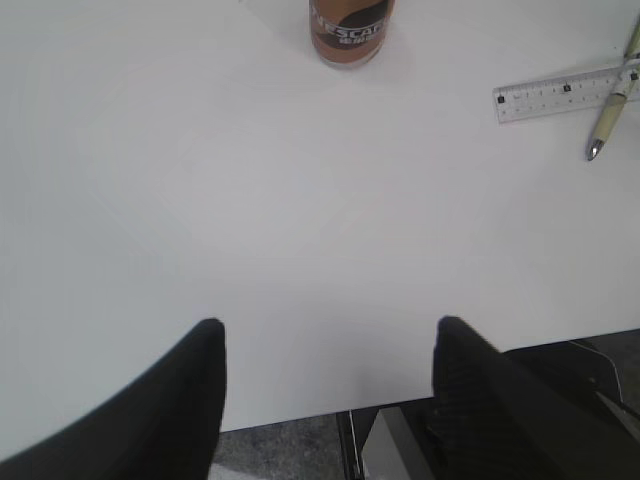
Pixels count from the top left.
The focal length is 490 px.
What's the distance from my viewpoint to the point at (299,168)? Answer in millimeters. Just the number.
386

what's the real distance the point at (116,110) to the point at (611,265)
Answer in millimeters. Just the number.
401

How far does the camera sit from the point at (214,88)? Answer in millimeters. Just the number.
391

